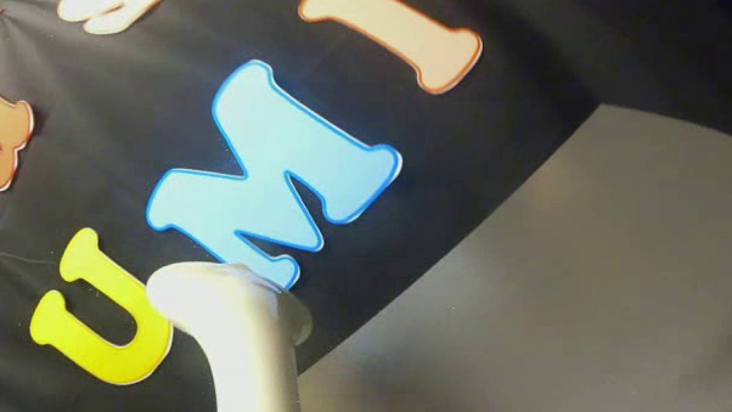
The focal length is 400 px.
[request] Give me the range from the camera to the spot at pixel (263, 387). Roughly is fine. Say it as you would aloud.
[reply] Eleven centimetres
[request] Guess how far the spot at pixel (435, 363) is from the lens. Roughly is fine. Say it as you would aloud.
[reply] Thirty-one centimetres
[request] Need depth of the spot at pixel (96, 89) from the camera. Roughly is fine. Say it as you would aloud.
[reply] Fifty-four centimetres
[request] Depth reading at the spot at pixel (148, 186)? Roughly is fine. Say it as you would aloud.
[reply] Fifty-seven centimetres
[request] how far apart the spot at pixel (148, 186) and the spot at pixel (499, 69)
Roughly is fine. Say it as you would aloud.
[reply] Sixty centimetres
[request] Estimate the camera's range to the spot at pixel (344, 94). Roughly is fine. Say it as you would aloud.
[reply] Fifty-eight centimetres
